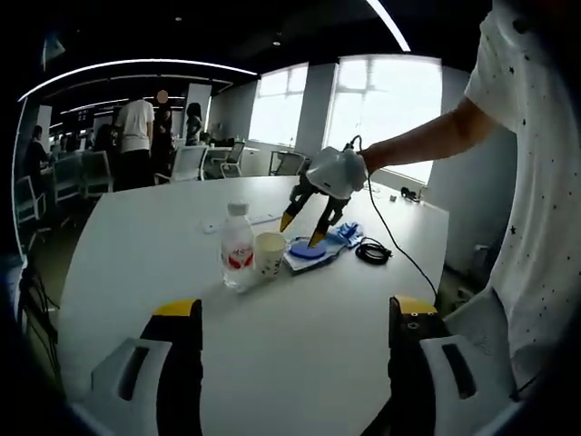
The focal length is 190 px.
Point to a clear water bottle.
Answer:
(237, 258)

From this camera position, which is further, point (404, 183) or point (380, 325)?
point (404, 183)

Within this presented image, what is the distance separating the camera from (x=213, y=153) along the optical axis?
3087 millimetres

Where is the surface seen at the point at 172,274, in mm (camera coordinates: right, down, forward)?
(-262, 123, 335)

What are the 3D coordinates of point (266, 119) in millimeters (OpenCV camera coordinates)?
(-667, -2216, 3933)

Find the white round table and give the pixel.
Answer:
(136, 245)

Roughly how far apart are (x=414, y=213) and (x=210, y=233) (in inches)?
47.52

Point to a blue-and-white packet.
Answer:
(313,250)

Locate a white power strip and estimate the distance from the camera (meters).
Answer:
[264, 218], 0.680 meters

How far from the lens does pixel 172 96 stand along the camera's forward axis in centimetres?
426.1

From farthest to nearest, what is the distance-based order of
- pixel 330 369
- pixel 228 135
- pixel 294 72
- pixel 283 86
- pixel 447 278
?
pixel 228 135 > pixel 283 86 > pixel 294 72 > pixel 447 278 > pixel 330 369

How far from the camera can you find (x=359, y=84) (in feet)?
7.68

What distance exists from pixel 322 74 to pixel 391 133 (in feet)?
5.43

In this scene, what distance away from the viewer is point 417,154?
10.84 inches

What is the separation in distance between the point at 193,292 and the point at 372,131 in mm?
2810

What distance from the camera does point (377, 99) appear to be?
220.9 centimetres

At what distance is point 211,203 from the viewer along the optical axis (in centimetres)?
72.5

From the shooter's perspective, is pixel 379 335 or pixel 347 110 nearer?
pixel 379 335

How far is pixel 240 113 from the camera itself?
15.003ft

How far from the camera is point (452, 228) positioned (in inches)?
69.88

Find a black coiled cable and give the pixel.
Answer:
(373, 253)

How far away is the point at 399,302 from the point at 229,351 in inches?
9.90

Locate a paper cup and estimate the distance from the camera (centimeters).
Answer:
(270, 254), 37.0 centimeters
